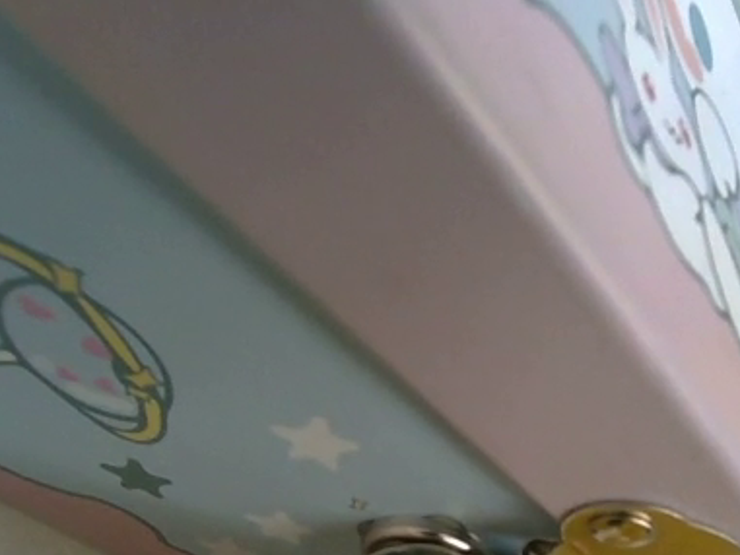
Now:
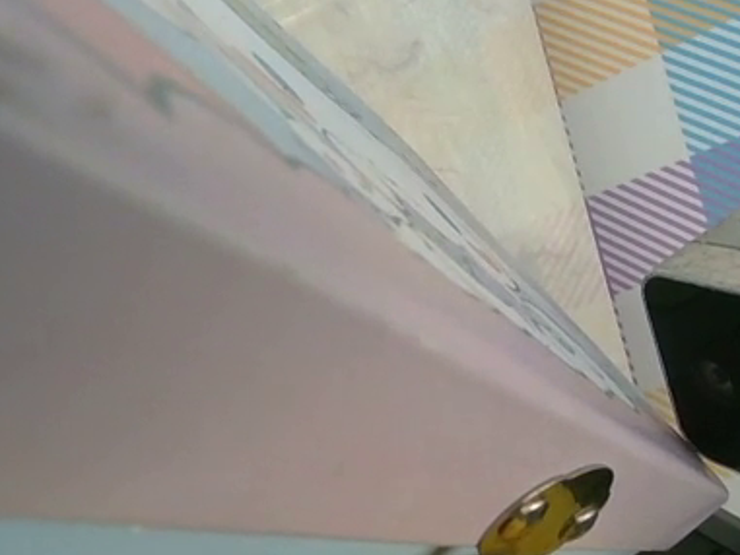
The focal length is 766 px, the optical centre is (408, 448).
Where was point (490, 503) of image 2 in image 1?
moved
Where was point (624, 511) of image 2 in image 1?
moved
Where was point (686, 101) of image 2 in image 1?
out of view
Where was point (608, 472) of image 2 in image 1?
on the gripper
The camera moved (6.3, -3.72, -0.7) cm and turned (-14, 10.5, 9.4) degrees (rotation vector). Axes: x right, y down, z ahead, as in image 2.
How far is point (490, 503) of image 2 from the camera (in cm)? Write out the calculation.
Match in image 1: it moved, so can't triangulate
Depth ≈ 7.6 cm
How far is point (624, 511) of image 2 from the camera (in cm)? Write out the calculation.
Match in image 1: it moved, so can't triangulate
Depth ≈ 10.2 cm
